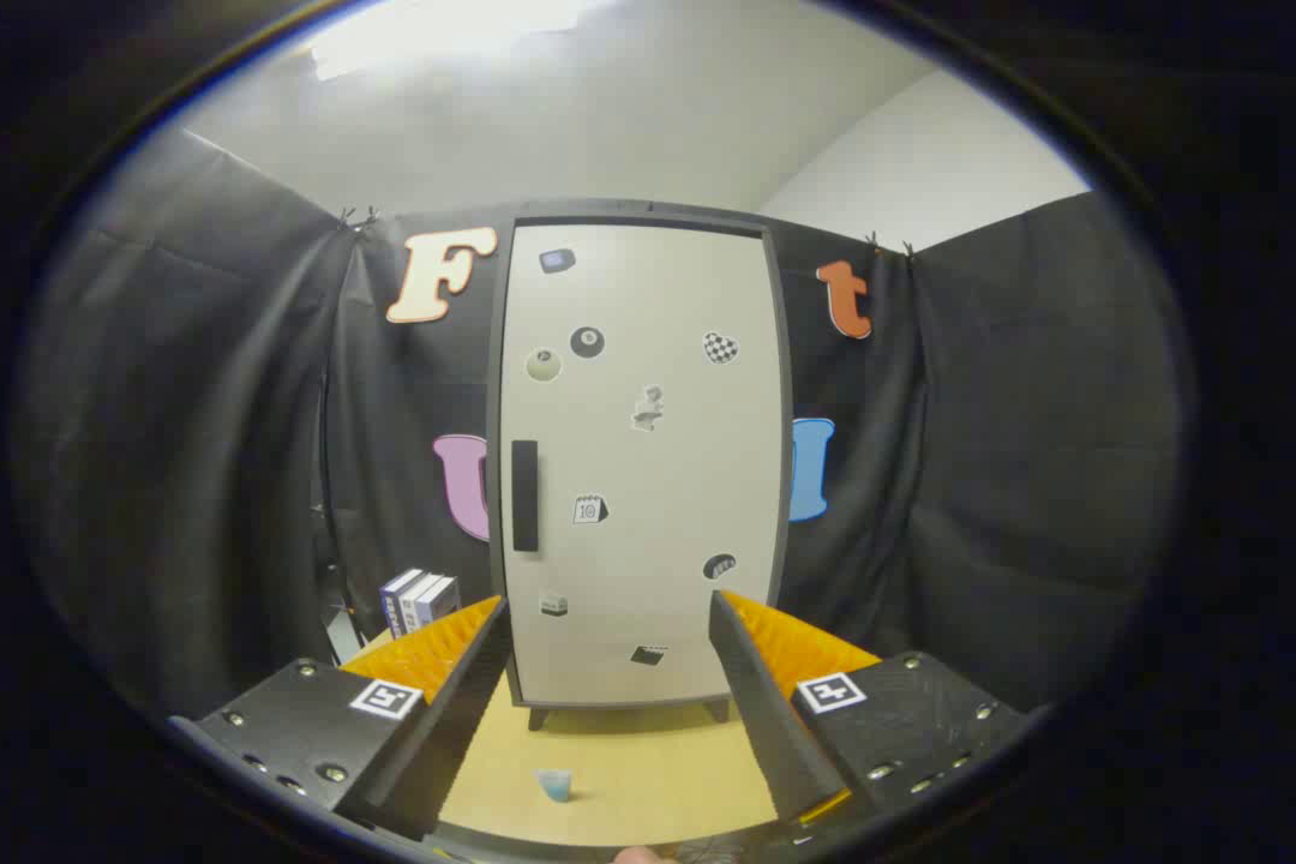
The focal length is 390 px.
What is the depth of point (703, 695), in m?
0.481
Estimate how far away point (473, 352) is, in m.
0.824
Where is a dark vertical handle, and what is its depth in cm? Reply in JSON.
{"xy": [525, 495], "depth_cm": 41.7}
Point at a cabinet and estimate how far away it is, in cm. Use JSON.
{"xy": [640, 462], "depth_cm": 43.4}
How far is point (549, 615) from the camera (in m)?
0.445
